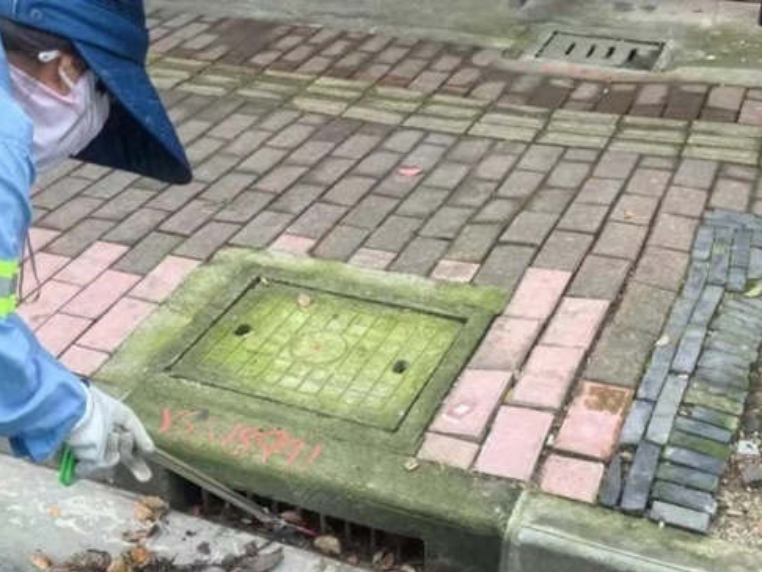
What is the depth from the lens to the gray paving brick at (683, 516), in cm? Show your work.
Edge pixels: (649, 510), (709, 525)
True span parallel to the image plane ≈ 15.6 cm
Apparent span = sqrt((709 - 649)^2 + (525 - 510)^2) = 62 px
Focal length ≈ 1060 px
Distance from the camera = focal length * true span / apparent span = 1060 * 15.6 / 62 = 266.7 cm
